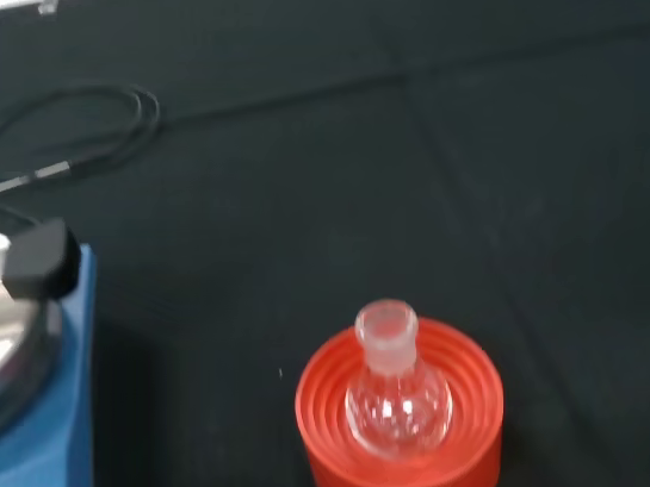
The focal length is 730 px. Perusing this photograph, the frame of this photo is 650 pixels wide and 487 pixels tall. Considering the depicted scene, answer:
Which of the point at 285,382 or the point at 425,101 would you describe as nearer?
the point at 285,382

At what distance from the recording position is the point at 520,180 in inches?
20.29

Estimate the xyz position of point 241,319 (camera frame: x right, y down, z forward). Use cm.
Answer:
(-5.1, 4.7, 44.9)

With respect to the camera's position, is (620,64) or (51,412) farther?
(620,64)

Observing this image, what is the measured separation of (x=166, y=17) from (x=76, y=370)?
524 millimetres

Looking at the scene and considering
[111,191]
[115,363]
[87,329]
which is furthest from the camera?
[111,191]

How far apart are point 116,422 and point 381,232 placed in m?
0.207

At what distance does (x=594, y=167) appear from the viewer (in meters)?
0.517

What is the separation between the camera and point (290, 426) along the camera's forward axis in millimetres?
387

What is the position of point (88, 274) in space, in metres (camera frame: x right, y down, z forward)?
(-0.133, 0.018, 0.413)

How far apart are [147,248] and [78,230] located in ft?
0.202

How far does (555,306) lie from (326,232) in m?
0.159

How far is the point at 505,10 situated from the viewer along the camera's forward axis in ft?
2.313

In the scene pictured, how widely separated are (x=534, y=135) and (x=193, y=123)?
0.916 ft

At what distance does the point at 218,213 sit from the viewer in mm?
529

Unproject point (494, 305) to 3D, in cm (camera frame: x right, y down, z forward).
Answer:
(10.1, 3.7, 43.3)

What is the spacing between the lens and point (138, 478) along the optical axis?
37.5cm

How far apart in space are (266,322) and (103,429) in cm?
11.0

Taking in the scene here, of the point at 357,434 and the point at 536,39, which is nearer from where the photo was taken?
the point at 357,434

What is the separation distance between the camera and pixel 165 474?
37.5 cm

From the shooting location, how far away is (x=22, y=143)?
631mm

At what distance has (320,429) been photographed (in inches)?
13.19

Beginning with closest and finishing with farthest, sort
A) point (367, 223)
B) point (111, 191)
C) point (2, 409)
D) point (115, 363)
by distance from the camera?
point (2, 409) < point (115, 363) < point (367, 223) < point (111, 191)
